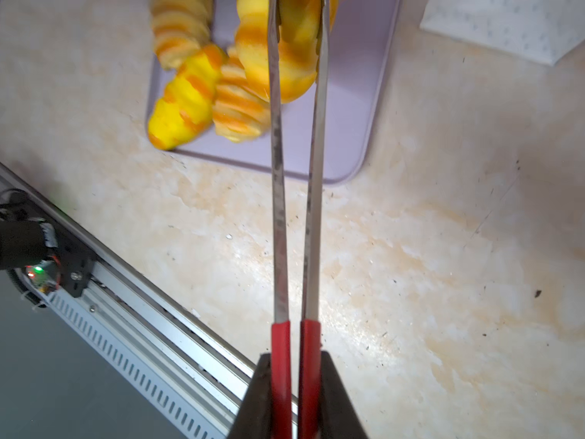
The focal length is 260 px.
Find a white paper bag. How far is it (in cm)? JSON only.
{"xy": [535, 29], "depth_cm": 18.4}
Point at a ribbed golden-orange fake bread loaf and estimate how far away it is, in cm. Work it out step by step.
Position in the image: (180, 18)
Opposite edges: (153, 34), (210, 34)
Apparent span = 210 - 153 = 57 px
True span ≈ 5.7 cm
Depth = focal length × true span / apparent span = 260 × 5.7 / 57 = 26.0 cm
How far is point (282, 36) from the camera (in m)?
0.146
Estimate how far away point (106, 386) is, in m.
0.369
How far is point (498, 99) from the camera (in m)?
0.216
